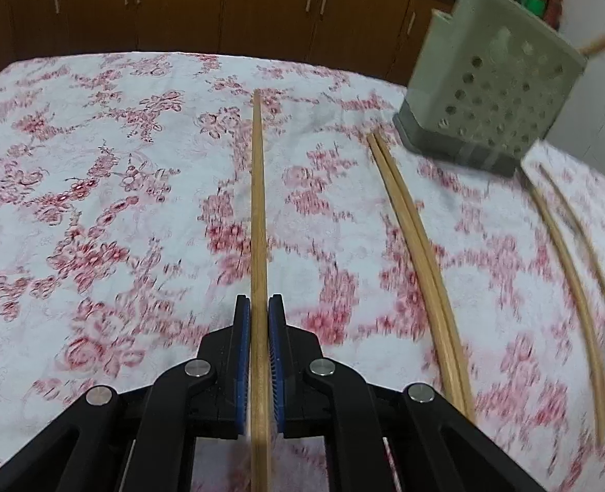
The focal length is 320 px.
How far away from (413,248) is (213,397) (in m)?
0.13

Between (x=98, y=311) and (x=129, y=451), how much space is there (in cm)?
7.1

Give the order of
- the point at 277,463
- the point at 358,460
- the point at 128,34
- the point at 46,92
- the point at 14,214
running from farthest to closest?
the point at 128,34
the point at 46,92
the point at 14,214
the point at 277,463
the point at 358,460

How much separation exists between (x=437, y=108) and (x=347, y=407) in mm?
206

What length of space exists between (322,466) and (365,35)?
4.559 ft

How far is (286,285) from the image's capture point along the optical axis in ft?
0.46

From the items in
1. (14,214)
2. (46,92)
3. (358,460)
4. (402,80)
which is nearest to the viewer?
(358,460)

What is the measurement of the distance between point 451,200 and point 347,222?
0.09 m

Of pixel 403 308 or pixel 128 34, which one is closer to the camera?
pixel 403 308

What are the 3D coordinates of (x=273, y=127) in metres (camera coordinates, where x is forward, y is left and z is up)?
(0.209, 0.019, 0.082)

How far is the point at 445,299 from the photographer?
0.490 ft

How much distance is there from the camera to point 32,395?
0.08 m

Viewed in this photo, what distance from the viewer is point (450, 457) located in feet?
0.17

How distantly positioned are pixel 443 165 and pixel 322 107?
107mm

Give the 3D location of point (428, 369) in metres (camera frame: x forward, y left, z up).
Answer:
(0.131, -0.059, -0.056)

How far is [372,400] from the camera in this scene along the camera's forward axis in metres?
0.07

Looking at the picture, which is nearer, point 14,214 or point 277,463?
point 277,463

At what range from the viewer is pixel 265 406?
0.10 metres

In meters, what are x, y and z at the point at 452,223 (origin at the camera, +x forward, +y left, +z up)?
(0.192, -0.098, 0.013)

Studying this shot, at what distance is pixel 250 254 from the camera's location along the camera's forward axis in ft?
0.48

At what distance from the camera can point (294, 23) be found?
1.05m

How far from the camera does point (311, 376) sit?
0.262ft
